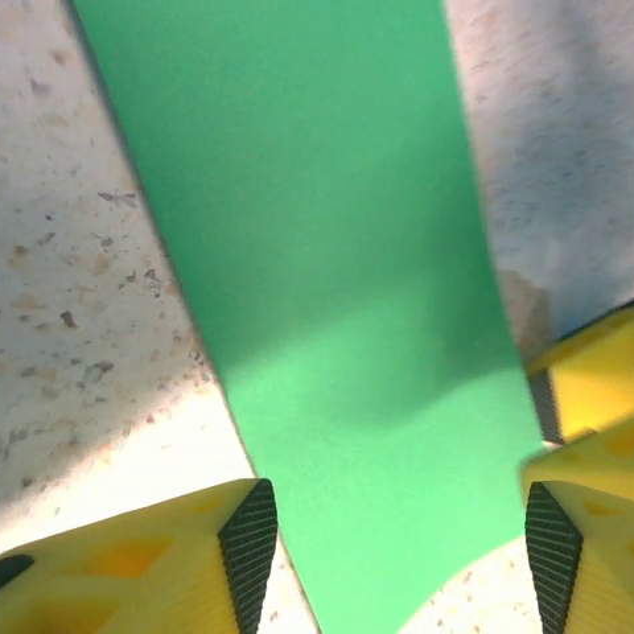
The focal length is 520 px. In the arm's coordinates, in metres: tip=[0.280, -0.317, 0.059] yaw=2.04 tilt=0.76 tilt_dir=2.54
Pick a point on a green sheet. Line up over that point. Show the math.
Green sheet: pixel (295, 132)
Spot straight below the gripper: (276, 429)
Offset right in the image ≈ 0.007 m
Offset up in the image ≈ 0.074 m
Image right, in the arm's axes = (cos(yaw), sin(yaw)) = (cos(2.04), sin(2.04)) = (-0.452, 0.892)
Image up, in the arm's axes = (-sin(yaw), cos(yaw)) = (-0.892, -0.452)
Move = offset right * image right + offset up * image up = 0.007 * (-0.452, 0.892) + 0.074 * (-0.892, -0.452) = (-0.069, -0.027) m
Goal = tip + move = (0.280, -0.317) + (-0.069, -0.027) = (0.211, -0.344) m
Length of the move = sqrt((-0.069)^2 + (-0.027)^2) = 0.074 m
Lined up to begin with (within 0.02 m)? 0.074 >= 0.02, so no
